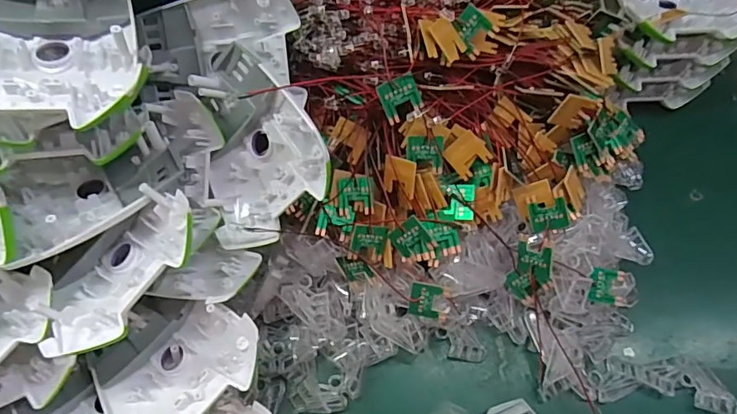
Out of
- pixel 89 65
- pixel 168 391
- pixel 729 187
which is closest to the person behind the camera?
pixel 89 65

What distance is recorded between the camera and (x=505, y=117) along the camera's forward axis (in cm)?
32.4

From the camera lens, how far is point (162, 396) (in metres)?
0.30

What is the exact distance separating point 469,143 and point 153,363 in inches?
9.77

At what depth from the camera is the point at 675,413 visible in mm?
334

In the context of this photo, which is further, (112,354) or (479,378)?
(479,378)

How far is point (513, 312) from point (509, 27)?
0.20 meters

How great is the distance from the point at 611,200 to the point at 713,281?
0.378 feet

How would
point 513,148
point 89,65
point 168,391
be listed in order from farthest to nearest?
point 513,148
point 168,391
point 89,65

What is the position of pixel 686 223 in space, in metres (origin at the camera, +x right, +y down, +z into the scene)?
(0.264, 0.014, 0.405)

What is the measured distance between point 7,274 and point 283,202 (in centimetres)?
15.9

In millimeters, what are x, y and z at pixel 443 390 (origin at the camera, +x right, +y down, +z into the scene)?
(53, 128, 341)

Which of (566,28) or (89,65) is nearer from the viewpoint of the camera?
(89,65)

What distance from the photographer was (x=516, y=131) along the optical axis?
0.33 meters

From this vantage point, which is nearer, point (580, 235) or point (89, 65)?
point (89, 65)

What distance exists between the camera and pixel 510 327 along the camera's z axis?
0.35 meters

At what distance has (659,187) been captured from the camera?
16.84 inches

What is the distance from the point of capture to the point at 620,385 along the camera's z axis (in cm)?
33.7

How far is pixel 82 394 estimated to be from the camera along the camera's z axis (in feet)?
0.99

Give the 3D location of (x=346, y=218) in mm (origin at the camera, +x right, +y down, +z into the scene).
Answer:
(-15, 8, 332)

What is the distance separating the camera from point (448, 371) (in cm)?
34.5

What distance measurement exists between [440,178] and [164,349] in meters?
0.21

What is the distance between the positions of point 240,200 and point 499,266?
0.19 metres
